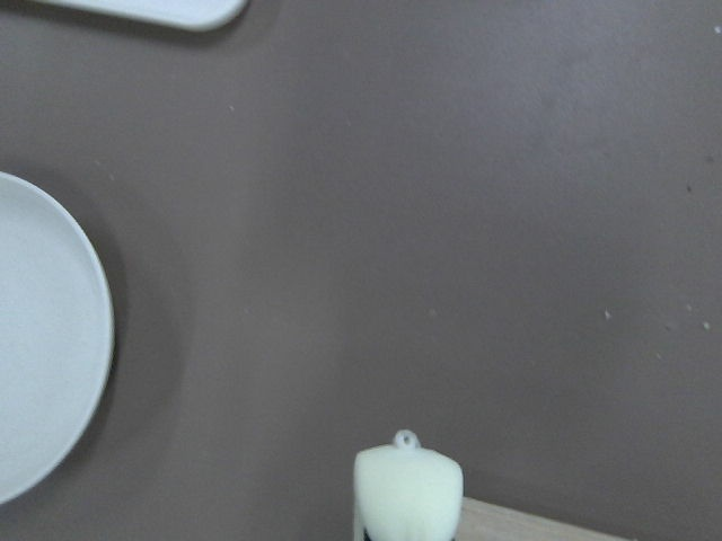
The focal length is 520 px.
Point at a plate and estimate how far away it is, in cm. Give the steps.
Pixel: (56, 309)
Edge pixels: (56, 202), (56, 464)
Span in pixels = 464 - 202 = 262 px
Real span ≈ 15.1 cm
Distance = focal length · real span / span in pixels = 520 · 15.1 / 262 = 30.0 cm
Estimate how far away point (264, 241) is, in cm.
31.5
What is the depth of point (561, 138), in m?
0.299
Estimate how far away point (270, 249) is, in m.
0.314
